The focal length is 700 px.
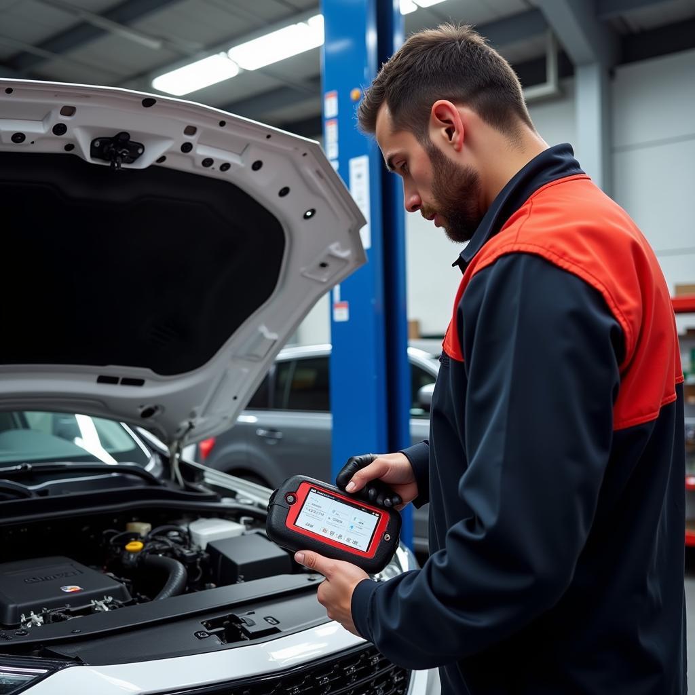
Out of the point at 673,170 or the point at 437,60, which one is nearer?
the point at 437,60

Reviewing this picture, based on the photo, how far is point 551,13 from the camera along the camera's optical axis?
6965mm

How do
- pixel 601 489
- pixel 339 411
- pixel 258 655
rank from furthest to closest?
pixel 339 411 > pixel 258 655 > pixel 601 489

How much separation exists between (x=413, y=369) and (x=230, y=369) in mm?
2483

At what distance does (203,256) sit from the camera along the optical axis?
2.17m

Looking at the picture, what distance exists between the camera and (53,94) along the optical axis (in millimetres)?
1483

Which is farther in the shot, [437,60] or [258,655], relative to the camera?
[258,655]

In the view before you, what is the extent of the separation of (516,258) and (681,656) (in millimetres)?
703

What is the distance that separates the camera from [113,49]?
28.2ft

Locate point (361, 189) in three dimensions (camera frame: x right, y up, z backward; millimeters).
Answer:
(64, 725, -3234)

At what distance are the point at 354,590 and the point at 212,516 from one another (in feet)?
5.09

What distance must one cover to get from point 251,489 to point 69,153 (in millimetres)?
1503

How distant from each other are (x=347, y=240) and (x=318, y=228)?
0.34 feet

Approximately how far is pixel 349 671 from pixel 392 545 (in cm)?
48

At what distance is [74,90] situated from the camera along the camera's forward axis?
1.50 metres

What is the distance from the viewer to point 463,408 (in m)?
1.02

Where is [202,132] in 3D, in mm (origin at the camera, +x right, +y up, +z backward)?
(-360, 535, -1748)

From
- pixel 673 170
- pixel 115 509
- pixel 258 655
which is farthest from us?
pixel 673 170

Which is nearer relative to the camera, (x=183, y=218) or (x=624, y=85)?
(x=183, y=218)

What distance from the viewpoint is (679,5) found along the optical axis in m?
7.62

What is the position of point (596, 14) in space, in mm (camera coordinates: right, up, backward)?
(2664, 3556, -7520)

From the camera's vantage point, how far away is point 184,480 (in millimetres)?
2643

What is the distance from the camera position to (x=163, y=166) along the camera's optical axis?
1.84m
